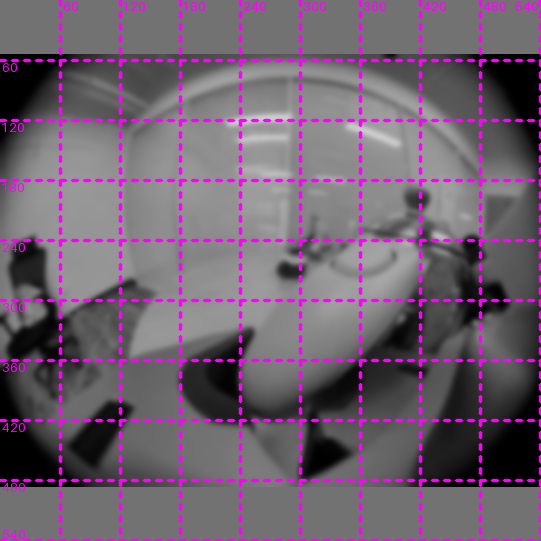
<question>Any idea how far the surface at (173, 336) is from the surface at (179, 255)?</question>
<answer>approximately 1.266 m</answer>
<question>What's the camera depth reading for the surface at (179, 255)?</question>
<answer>approximately 1.150 m</answer>
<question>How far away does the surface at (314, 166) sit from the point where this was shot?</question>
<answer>approximately 0.754 m</answer>
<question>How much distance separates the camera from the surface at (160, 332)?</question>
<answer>approximately 0.178 m</answer>
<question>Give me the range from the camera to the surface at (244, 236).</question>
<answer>approximately 0.999 m</answer>
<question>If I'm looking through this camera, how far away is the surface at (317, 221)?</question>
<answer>approximately 0.656 m</answer>
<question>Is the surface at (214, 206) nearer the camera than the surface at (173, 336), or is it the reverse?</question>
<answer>the surface at (173, 336)</answer>
